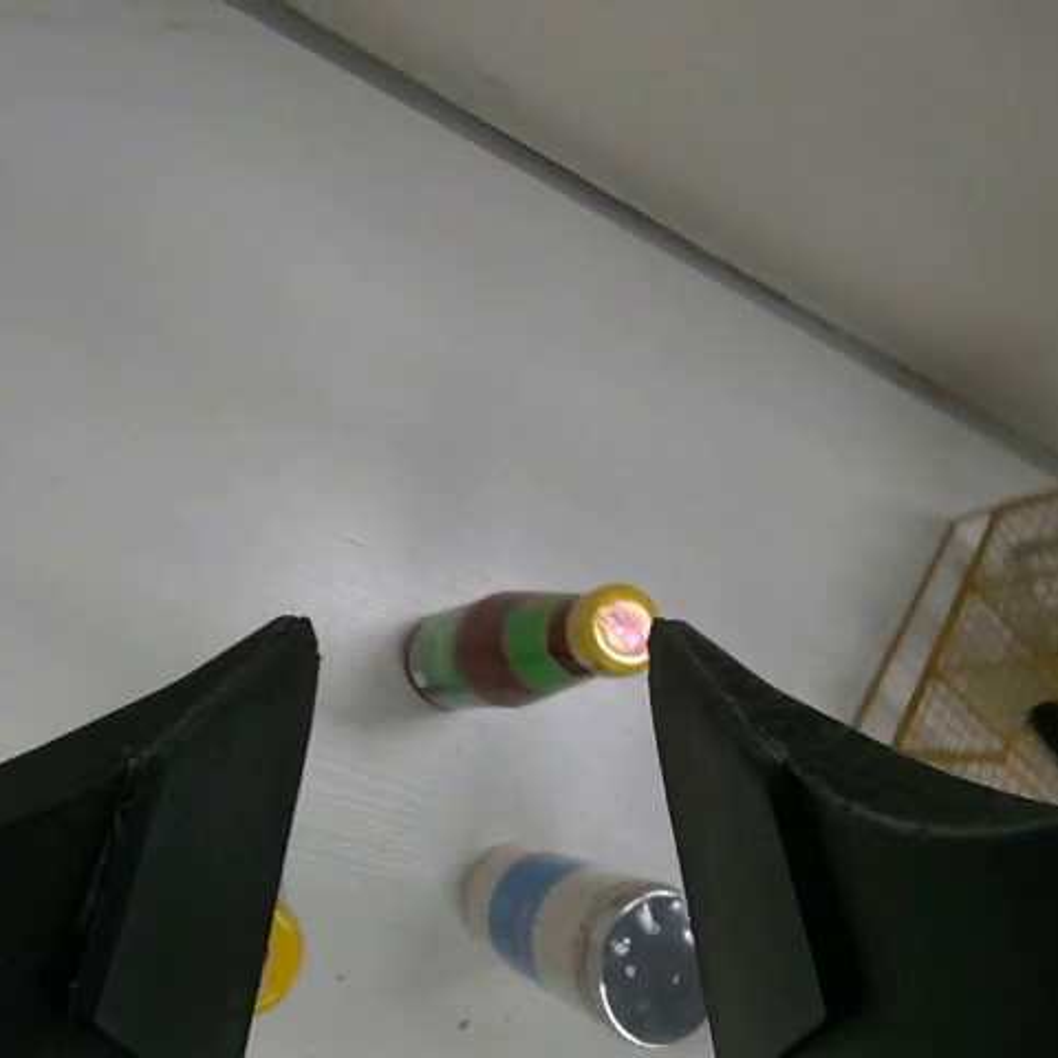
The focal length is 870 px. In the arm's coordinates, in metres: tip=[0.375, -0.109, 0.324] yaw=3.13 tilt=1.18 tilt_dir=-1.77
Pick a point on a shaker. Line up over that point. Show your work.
Shaker: pixel (585, 937)
Going straight down, the gripper lands at: (246, 719)
Offset right in the picture ≈ 0.115 m
Offset up in the picture ≈ -0.087 m
Picture right, in the arm's axes = (cos(yaw), sin(yaw)) = (cos(3.13), sin(3.13)) = (-1.000, 0.012)
Picture up, in the arm's axes = (-sin(yaw), cos(yaw)) = (-0.012, -1.000)
Move = offset right * picture right + offset up * picture up = 0.115 * (-1.000, 0.012) + (-0.087) * (-0.012, -1.000) = (-0.114, 0.088) m
Target = tip + move = (0.375, -0.109) + (-0.114, 0.088) = (0.261, -0.021) m
Distance to move = sqrt((-0.114)^2 + 0.088^2) = 0.144 m
Lined up before moving (within 0.02 m)? 0.144 >= 0.02, so no
